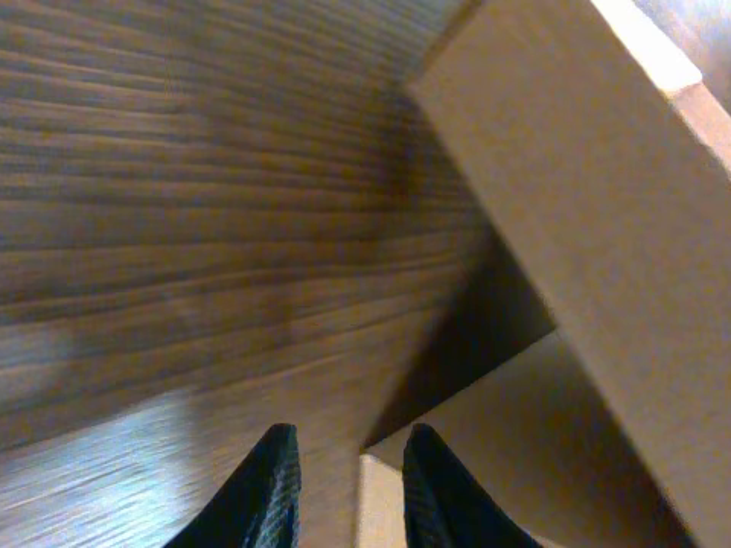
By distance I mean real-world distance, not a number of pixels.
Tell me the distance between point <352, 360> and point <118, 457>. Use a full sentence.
Taking depth into account, point <352, 360> and point <118, 457> are 6.5 cm apart.
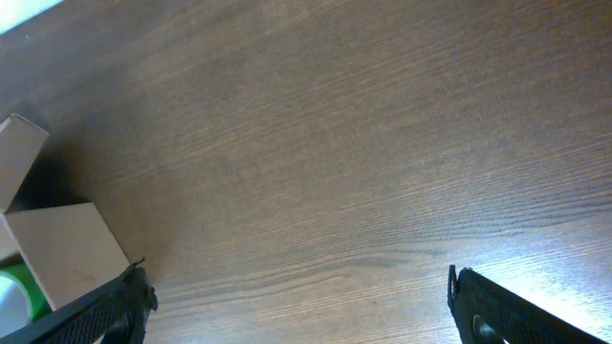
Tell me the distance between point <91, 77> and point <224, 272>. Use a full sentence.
Taking depth into account, point <91, 77> and point <224, 272> are 29.7 cm apart.
